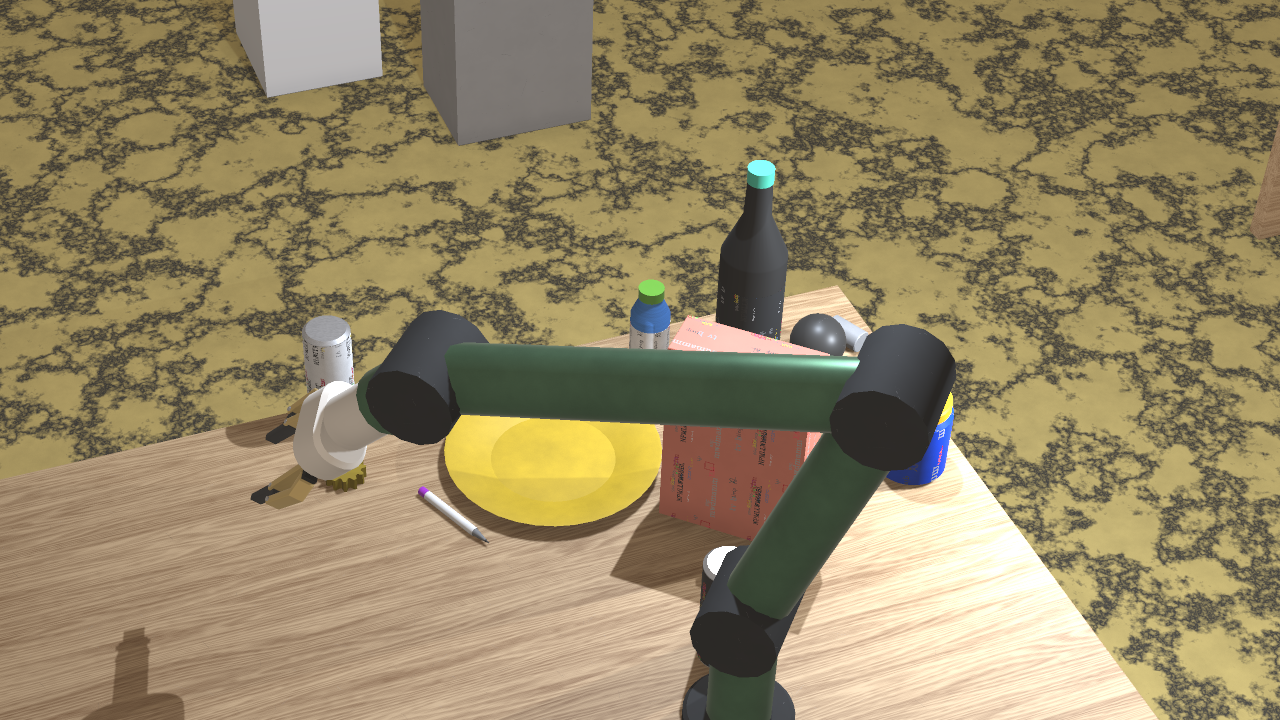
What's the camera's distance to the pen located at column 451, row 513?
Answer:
Roughly 2.33 meters
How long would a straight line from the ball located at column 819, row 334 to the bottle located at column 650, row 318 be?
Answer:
Roughly 0.20 meters
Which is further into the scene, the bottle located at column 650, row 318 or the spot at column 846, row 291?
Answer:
The spot at column 846, row 291
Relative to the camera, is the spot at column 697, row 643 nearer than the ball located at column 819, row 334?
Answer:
Yes
